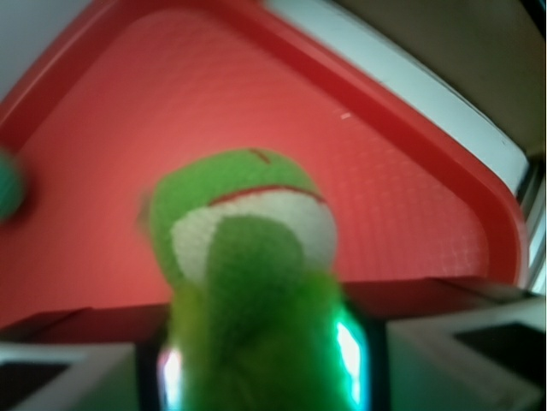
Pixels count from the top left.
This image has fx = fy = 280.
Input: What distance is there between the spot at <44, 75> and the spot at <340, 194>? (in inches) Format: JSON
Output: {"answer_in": 7.2}
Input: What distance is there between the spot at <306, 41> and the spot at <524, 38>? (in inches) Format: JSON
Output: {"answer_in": 4.7}
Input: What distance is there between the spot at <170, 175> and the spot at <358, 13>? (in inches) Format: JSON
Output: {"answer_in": 6.5}
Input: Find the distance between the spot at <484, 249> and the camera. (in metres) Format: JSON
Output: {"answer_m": 0.167}
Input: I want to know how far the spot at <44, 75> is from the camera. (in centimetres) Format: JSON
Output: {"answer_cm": 14.7}
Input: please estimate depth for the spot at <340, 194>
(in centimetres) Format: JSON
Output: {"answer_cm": 16.6}
